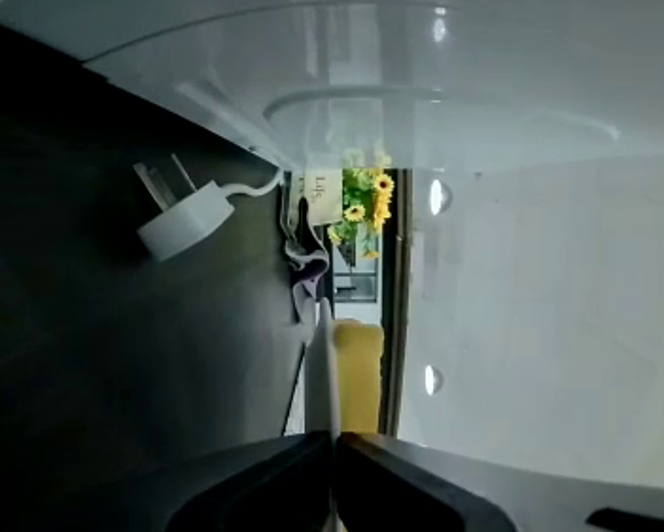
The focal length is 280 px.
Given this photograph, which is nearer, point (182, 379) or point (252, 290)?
point (182, 379)

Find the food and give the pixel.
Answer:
[358,372]

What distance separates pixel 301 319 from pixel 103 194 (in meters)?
0.445

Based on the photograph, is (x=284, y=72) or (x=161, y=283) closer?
(x=284, y=72)

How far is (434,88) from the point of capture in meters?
0.109

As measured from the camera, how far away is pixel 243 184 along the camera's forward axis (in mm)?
209

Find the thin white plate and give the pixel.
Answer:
(314,372)

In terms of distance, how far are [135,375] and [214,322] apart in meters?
0.080

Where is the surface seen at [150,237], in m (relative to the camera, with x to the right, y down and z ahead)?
(-0.066, -0.012, 0.095)

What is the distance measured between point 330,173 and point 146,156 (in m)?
0.445

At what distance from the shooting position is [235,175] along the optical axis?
0.677 feet

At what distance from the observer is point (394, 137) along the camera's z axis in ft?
0.544

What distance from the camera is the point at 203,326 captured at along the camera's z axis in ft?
0.530

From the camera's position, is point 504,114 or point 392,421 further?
point 392,421

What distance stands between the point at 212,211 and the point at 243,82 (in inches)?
1.88

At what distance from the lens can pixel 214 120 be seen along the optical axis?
0.115 m

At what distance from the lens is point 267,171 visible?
0.284 m

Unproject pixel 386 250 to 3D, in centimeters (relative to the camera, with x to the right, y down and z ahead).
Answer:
(15.9, -4.5, 82.6)

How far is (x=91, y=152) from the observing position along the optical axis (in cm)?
7.6
